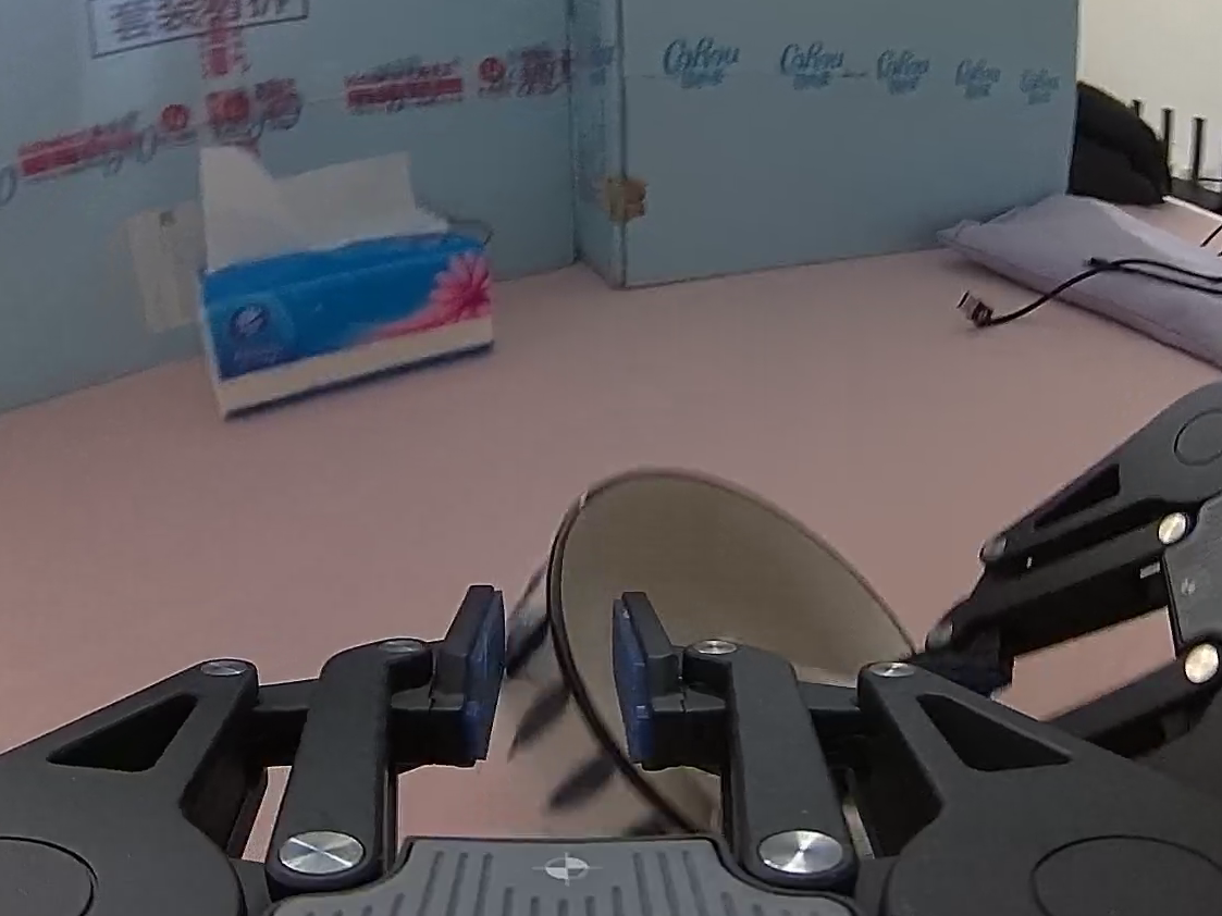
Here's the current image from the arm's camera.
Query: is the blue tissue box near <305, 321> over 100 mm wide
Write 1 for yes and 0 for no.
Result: 0
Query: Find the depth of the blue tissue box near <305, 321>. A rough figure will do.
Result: The distance from the camera to the blue tissue box near <305, 321> is 16 in.
